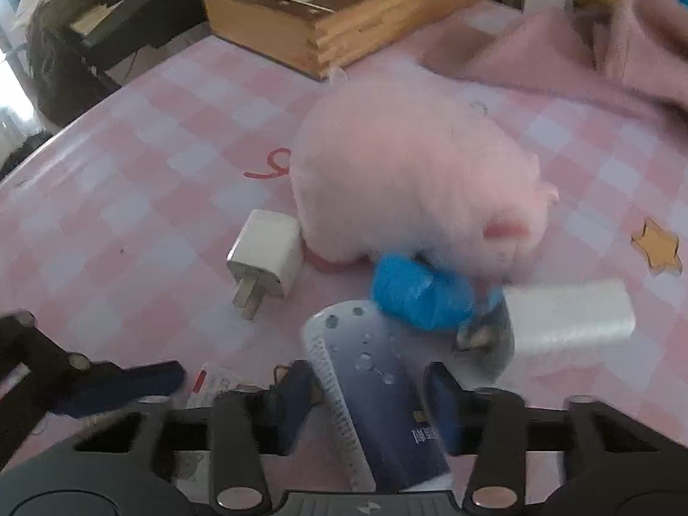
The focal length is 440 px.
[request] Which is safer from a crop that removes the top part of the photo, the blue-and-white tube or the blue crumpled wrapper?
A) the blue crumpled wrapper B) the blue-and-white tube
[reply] B
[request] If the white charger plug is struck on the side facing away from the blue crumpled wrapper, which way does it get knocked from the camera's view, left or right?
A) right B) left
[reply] A
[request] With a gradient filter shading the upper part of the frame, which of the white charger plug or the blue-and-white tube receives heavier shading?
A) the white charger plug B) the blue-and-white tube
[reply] A
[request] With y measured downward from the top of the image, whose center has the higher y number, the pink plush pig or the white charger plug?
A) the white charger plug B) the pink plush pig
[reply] A
